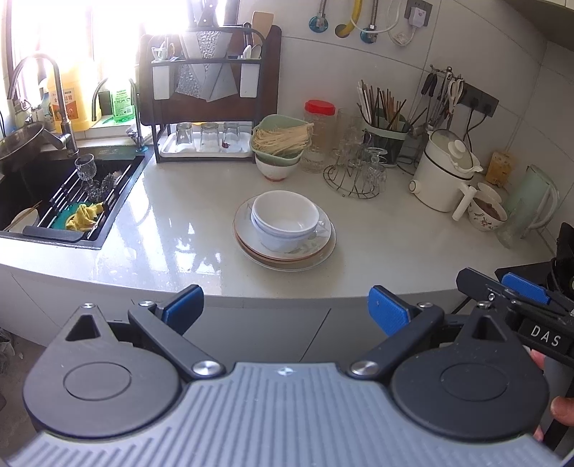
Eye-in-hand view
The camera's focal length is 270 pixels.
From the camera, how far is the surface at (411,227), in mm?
642 mm.
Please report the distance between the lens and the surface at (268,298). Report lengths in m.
0.448 m.
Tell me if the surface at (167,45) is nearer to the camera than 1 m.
Yep.
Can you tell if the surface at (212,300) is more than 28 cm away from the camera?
Yep.
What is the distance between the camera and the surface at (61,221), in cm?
57.0 cm.
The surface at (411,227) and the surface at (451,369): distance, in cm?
65.3 cm.
